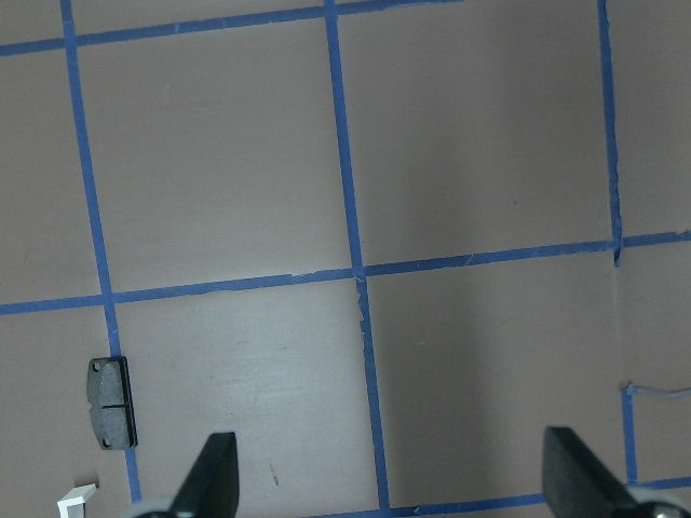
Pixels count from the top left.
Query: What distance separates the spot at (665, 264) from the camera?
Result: I'd say 0.467 m.
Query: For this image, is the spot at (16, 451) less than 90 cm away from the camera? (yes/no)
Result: Yes.
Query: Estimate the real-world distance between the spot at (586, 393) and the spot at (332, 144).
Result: ~0.337 m
